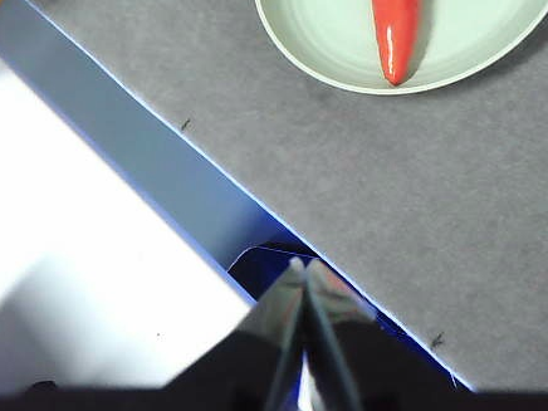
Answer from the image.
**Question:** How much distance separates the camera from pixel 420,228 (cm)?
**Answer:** I'd estimate 33.1 centimetres.

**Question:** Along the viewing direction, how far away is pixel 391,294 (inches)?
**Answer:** Depth: 13.0 inches.

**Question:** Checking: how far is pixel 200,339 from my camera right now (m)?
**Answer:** Approximately 0.363 metres.

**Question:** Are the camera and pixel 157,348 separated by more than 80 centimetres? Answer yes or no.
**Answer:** No

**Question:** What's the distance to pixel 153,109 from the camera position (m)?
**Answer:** Approximately 0.411 metres.

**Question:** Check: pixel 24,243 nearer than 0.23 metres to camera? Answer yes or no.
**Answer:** No

